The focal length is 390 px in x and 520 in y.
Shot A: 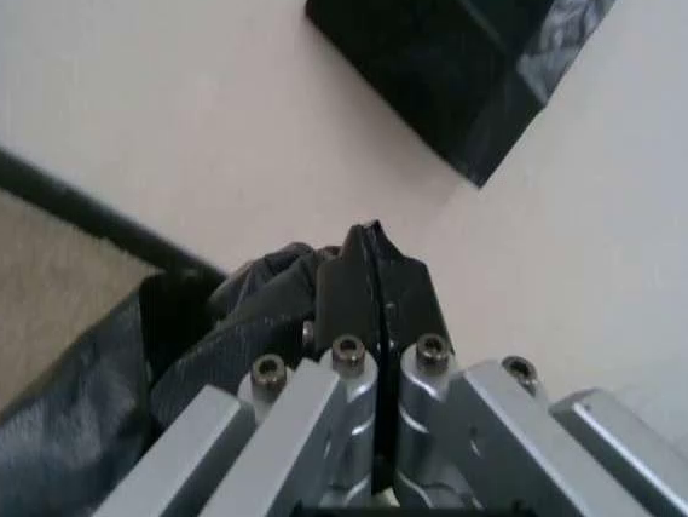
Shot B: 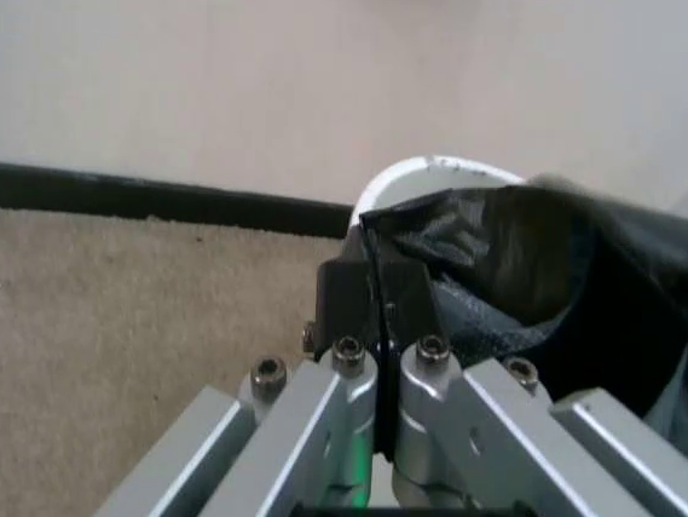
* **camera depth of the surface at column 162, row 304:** 50.2 centimetres
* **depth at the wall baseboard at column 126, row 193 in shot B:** 55.8 centimetres
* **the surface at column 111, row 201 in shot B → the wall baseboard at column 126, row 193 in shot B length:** 2.4 centimetres
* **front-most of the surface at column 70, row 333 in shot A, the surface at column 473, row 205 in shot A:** the surface at column 70, row 333 in shot A
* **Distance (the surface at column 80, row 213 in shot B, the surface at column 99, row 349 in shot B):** 19.6 centimetres
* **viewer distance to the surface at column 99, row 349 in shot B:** 44.3 centimetres
